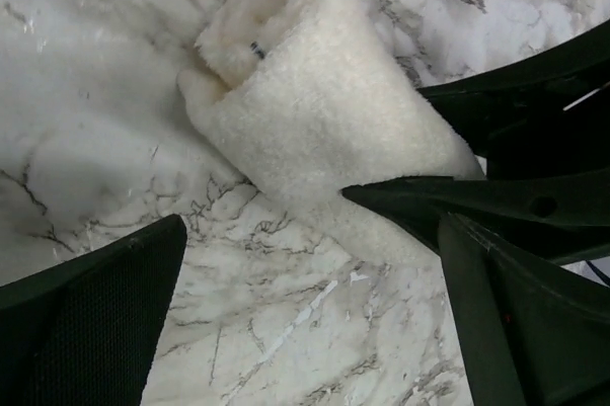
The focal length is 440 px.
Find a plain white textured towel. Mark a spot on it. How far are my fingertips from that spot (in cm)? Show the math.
Where the fingertips would meet: at (310, 223), depth ≈ 14.9 cm
Plain white textured towel: at (305, 106), depth ≈ 14.0 cm
Ahead = object depth − fingertip depth = 14.0 − 14.9 = -0.9 cm
Right of the fingertips ≈ -0.1 cm
Down from the fingertips ≈ -3.8 cm
Total distance = √(ahead² + right² + down²) = √((-0.9)² + (-0.1)² + (-3.8)²) = 3.9 cm
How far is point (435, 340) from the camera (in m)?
0.375
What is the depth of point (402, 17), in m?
0.252
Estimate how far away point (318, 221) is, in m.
0.213
